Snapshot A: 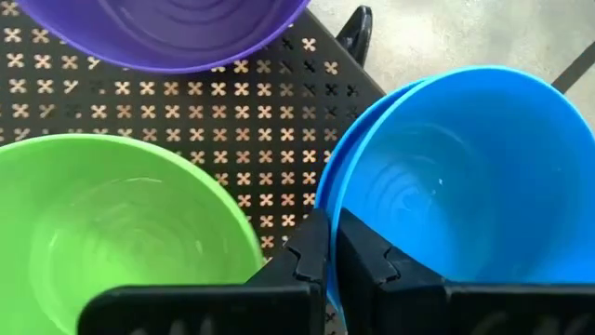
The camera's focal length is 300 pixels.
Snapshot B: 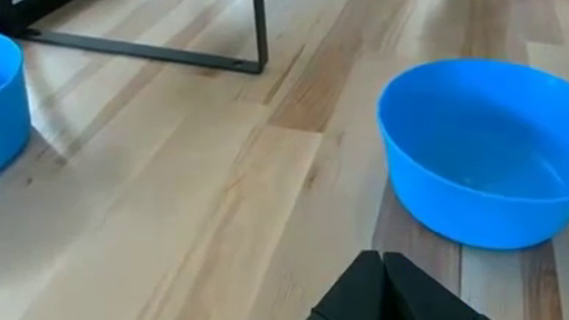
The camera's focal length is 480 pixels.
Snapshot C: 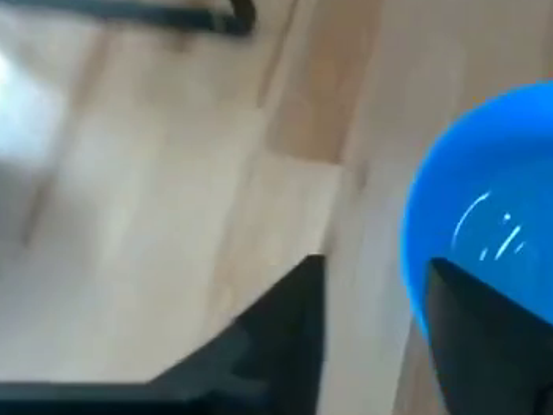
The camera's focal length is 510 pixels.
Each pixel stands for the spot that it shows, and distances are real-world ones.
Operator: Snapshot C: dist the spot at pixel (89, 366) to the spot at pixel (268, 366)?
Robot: 18.2 centimeters
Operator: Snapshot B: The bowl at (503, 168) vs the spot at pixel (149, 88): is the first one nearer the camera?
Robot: yep
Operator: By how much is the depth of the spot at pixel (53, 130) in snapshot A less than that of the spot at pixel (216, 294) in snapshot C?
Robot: 7.1 centimeters
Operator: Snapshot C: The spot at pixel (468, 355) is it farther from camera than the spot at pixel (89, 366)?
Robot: nope
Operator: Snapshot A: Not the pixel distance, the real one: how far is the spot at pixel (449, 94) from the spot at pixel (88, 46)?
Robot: 13.7 centimeters
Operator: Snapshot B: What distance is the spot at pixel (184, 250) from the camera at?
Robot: 23.0 centimeters
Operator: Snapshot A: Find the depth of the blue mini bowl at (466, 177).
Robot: 14.8 centimeters
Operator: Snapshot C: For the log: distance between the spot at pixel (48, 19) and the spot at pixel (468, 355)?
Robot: 28.8 centimeters
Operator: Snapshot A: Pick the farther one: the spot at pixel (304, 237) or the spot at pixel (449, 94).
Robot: the spot at pixel (449, 94)
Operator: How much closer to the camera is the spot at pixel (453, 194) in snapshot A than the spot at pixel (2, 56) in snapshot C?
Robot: 13.9 centimeters
